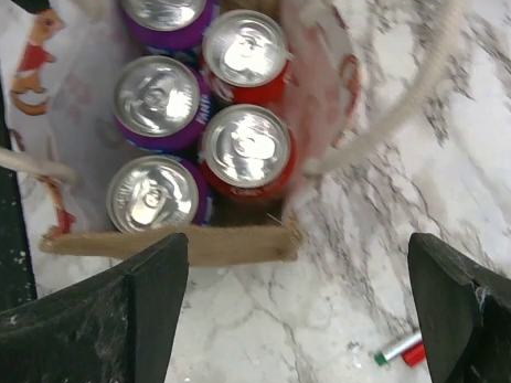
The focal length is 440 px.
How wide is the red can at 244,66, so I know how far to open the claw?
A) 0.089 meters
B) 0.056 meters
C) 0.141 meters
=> B
